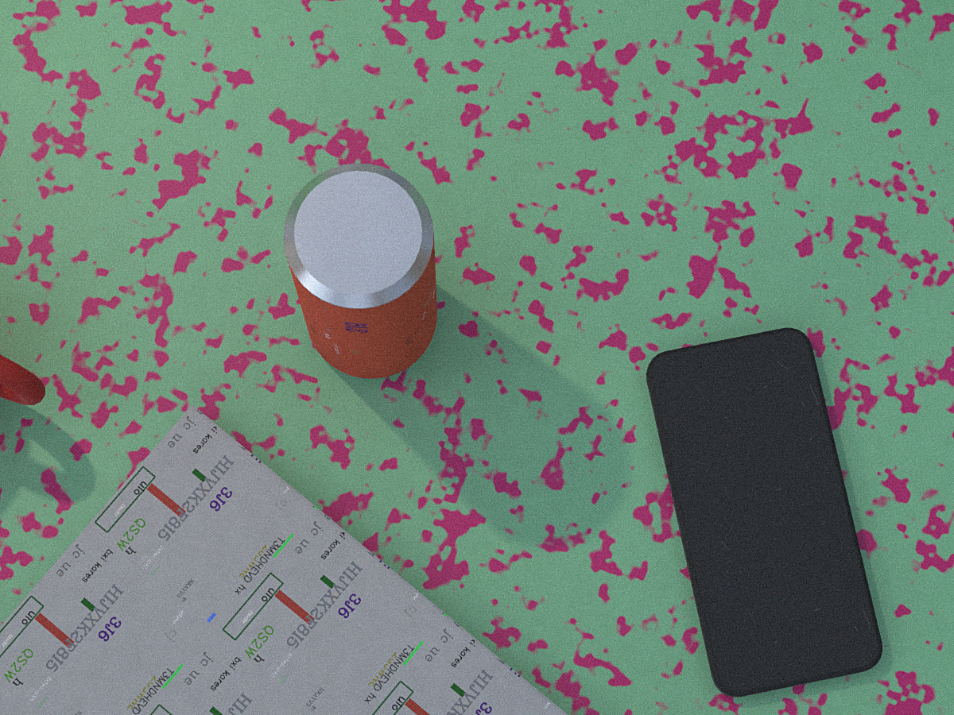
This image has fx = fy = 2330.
(1) Which of pixel (300, 181) and the can near (363, 268) is the camera farther from? Answer in a sentence.
Solution: In this photo, of pixel (300, 181) and the can near (363, 268), the more distant one is pixel (300, 181).
(2) Where along the depth axis is pixel (397, 223), counting from the camera in centimeters? Answer in a sentence.
Solution: The estimated depth of pixel (397, 223) from the camera is 81.9 centimetres.
(3) From the camera, how far is the phone near (763, 512) in centimeters? Answer in a sentence.
Solution: Looking through the camera, the phone near (763, 512) is about 92.6 centimetres away.
(4) Say how far the can near (363, 268) is from the phone near (763, 512). I need it in centimeters. Reply in plain English.
Solution: Straight-line distance, the can near (363, 268) to the phone near (763, 512): 21.1 centimetres.
(5) Need depth of pixel (222, 558) from the camera. I need it in centimeters. Answer in a sentence.
Solution: The range from the camera to pixel (222, 558) is 90.9 centimetres.
(6) need distance pixel (360, 110) to pixel (222, 558)
I need it in centimeters. Answer in a sentence.
Solution: A straight line from pixel (360, 110) to pixel (222, 558) would be 19.7 centimetres long.
